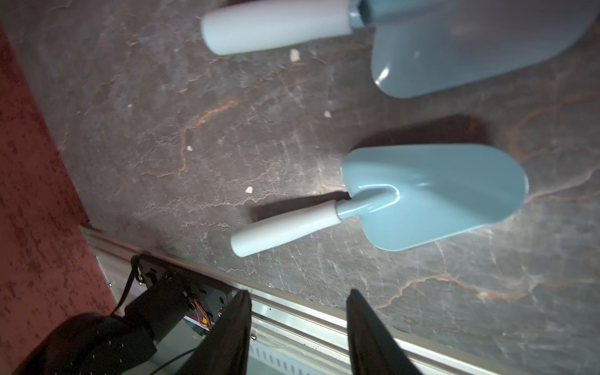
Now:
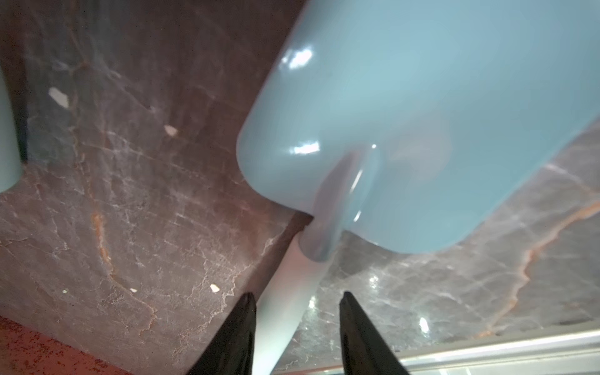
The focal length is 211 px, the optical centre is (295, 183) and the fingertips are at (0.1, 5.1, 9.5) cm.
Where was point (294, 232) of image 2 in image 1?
[331, 198]
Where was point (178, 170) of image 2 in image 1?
[310, 128]
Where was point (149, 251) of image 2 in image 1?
[237, 141]
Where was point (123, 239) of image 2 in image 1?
[231, 122]
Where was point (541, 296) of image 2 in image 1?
[400, 307]
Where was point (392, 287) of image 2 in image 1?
[345, 259]
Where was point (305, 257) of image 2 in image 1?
[333, 212]
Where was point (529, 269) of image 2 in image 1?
[405, 290]
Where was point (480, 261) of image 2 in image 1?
[391, 273]
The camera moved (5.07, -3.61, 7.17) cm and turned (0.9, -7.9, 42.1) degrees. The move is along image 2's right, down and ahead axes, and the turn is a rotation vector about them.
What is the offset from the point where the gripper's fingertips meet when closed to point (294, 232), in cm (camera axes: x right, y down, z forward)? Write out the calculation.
Same point in image 1: (331, 198)
Lens distortion: small
Corrected for the turn = (331, 198) rotated by (-0.9, 7.9, -42.1) degrees = (361, 162)
Shift in y = 162 − 232 = -70 px
Pixels from centre = 162 − 183 = -21 px
Depth = (focal length × move down − pixels from centre × move ahead) ÷ shift = (211 × (-3.61) − (-21) × 7.17) ÷ (-70) = (-761.71 − (-150.57)) ÷ (-70) = -611.14 ÷ (-70) = 8.7 cm
Right of the camera = (x − centre x) × depth ÷ focal length = (294 − 295) × 8.7 ÷ 211 = 0.0 cm
Down from the camera = (y − centre y) × depth ÷ focal length = (232 − 183) × 8.7 ÷ 211 = 2.0 cm
From the fingertips = (right, down, depth) − fingertips = (0.0, 2.0, 8.7) − (0.1, 5.1, 9.5) = (-0.1, -3.1, -0.8) cm
Would the fingertips close on that exact spot? no
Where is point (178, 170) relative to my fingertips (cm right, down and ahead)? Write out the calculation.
Same point in image 1: (310, 128)
Lens distortion: small
Corrected for the turn = (310, 128) rotated by (-0.9, 7.9, -42.1) degrees = (297, 125)
Shift in x = 297 − 178 = 119 px
Pixels from centre = 297 − 295 = 2 px
Depth = (focal length × move right − pixels from centre × move ahead) ÷ shift = (211 × 5.07 − 2 × 7.17) ÷ 119 = (1069.77 − 14.34) ÷ 119 = 1055.43 ÷ 119 = 8.9 cm
Right of the camera = (x − centre x) × depth ÷ focal length = (178 − 295) × 8.9 ÷ 211 = -4.9 cm
Down from the camera = (y − centre y) × depth ÷ focal length = (170 − 183) × 8.9 ÷ 211 = -0.5 cm
From the fingertips = (right, down, depth) − fingertips = (-4.9, -0.5, 8.9) − (0.1, 5.1, 9.5) = (-5.0, -5.6, -0.6) cm
Would the fingertips close on that exact spot? no
